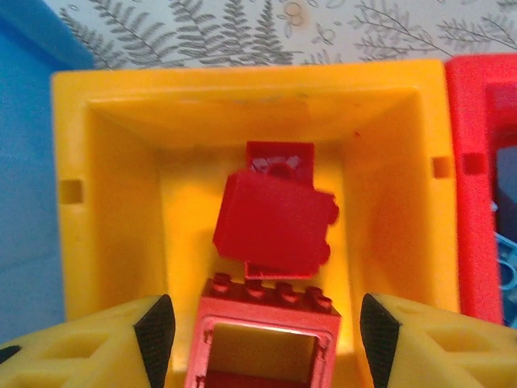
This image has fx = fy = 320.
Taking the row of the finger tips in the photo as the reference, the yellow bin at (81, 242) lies above it.
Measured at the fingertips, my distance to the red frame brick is 86 mm.
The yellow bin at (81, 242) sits 57 mm from the gripper's fingertips.
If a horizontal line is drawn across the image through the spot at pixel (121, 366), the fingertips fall above it.
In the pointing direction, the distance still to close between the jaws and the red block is 29 mm.
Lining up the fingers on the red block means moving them 3 mm right and 13 mm up.
